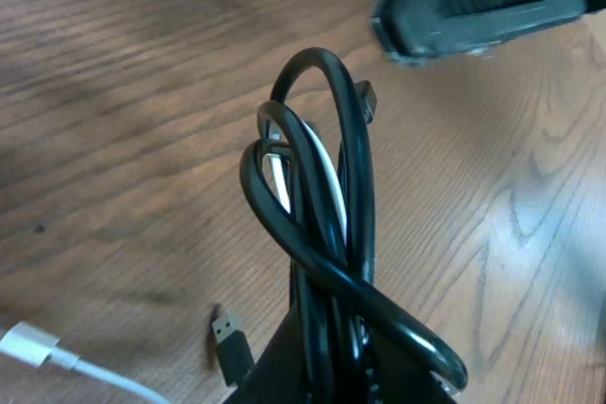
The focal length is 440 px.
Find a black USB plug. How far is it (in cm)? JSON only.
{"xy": [233, 345], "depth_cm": 21.7}
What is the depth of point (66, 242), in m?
0.20
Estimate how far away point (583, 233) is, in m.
0.50
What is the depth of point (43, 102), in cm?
21.4
